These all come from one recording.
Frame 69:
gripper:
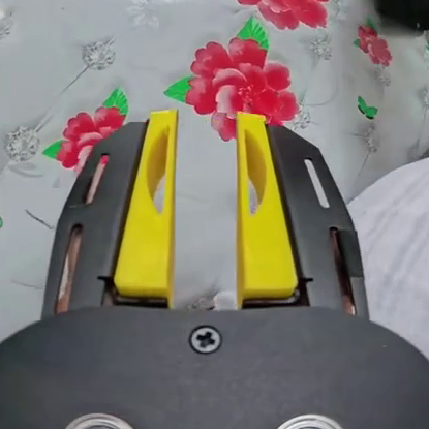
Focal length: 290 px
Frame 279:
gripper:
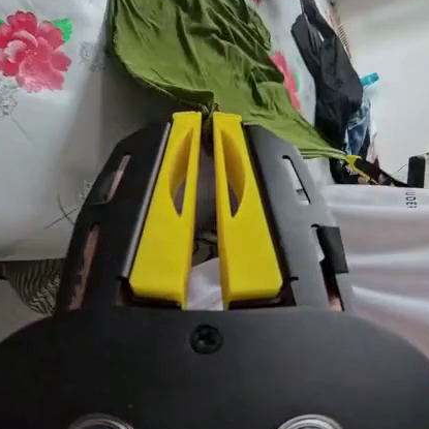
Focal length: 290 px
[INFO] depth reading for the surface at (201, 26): 0.386 meters
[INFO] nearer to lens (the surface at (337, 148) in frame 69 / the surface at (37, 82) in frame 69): The surface at (37, 82) in frame 69
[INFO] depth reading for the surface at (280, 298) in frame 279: 0.073 meters
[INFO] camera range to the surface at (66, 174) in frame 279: 0.248 meters
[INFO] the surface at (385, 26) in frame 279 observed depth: 1.910 meters
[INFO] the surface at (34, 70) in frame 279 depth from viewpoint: 0.213 meters
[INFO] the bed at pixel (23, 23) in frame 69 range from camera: 0.234 meters
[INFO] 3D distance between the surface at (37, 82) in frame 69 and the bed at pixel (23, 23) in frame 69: 0.081 meters
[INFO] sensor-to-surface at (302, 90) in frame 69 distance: 0.344 meters
